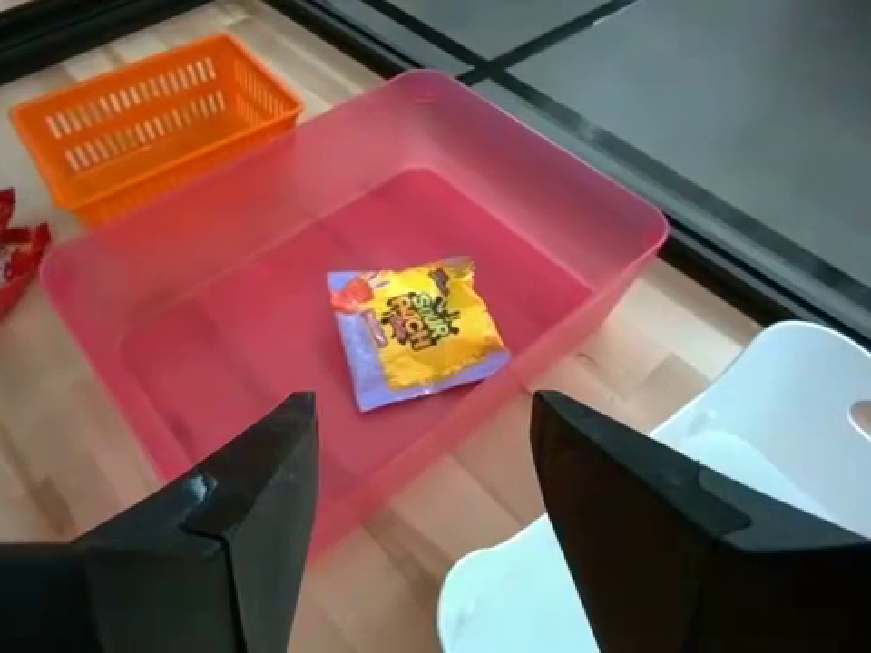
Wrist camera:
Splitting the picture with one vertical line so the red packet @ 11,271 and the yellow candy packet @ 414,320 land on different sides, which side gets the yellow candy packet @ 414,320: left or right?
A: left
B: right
B
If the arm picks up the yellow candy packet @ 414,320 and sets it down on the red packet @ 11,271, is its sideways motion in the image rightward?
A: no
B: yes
A
